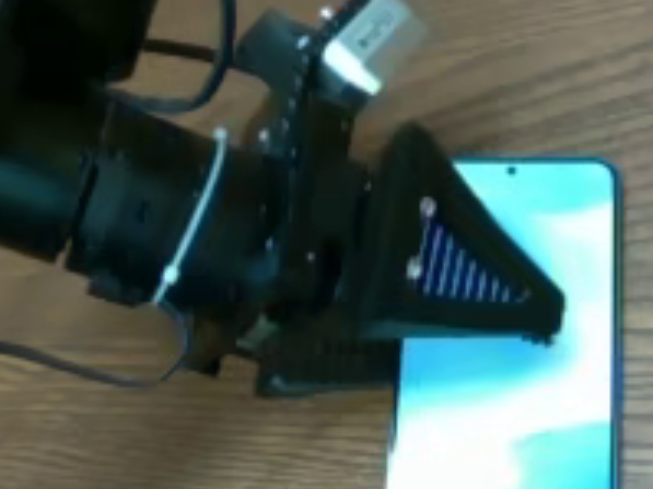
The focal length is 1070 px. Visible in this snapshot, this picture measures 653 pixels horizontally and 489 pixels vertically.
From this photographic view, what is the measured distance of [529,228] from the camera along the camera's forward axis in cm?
41.5

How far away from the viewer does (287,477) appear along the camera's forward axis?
426mm

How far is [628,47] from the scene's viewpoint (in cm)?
43.9

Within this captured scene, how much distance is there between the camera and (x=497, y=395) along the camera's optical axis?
39.4 cm

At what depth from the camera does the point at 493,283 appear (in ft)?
1.192

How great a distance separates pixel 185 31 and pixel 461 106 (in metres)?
0.170

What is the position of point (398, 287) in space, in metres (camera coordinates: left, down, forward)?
(-0.022, 0.014, 0.345)

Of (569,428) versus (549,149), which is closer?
(569,428)

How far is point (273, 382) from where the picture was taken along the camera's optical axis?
15.23 inches

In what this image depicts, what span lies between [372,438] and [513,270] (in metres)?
0.093

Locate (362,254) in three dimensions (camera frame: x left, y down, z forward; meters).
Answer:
(-0.010, 0.004, 0.341)

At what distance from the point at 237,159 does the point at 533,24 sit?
179 mm

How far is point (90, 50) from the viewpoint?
0.331 metres

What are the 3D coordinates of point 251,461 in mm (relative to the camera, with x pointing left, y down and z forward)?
(32, 90, 436)

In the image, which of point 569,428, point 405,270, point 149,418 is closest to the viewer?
point 405,270

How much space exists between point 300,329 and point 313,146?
0.188 ft

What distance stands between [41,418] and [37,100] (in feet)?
0.743

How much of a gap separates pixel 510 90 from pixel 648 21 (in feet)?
0.182

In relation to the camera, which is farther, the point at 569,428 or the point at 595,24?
the point at 595,24

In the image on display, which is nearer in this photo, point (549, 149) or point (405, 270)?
point (405, 270)

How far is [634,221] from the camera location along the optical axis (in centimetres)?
40.7

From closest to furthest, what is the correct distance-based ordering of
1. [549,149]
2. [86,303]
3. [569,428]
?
[569,428], [549,149], [86,303]

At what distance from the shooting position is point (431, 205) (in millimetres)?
349
